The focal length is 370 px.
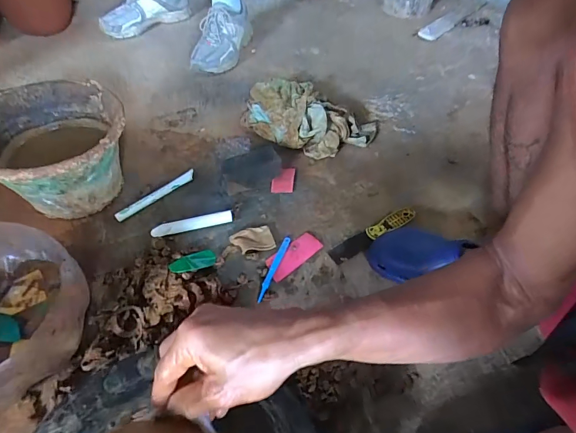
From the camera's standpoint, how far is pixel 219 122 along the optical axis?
0.897 metres

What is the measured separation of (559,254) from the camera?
0.314 metres

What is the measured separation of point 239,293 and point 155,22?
37.90 inches

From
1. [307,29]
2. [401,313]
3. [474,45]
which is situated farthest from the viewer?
[307,29]

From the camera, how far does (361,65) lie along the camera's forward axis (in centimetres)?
106.5

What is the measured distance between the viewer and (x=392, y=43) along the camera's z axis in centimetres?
111.7

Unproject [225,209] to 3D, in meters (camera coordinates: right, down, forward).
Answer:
(-0.119, -0.013, 0.712)

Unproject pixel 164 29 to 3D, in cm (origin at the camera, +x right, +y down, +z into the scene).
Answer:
(-39.0, -59.3, 118.2)

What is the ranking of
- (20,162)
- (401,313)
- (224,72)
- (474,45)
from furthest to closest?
1. (474,45)
2. (224,72)
3. (20,162)
4. (401,313)

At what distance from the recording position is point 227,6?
3.373 ft

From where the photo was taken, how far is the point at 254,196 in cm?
74.9

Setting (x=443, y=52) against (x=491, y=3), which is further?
(x=491, y=3)

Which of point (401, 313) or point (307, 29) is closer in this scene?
point (401, 313)

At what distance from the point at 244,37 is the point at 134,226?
0.676 m

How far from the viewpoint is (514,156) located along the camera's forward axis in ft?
1.297

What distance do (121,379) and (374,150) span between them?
0.657 m

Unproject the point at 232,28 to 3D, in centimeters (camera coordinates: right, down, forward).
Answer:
(-15.3, -51.7, 102.7)

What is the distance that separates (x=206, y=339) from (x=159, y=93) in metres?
0.777

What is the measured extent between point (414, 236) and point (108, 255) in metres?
0.537

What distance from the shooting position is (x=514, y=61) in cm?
36.2

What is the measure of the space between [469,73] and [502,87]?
2.449 ft

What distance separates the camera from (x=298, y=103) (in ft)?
2.730

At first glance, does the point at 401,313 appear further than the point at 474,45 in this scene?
No
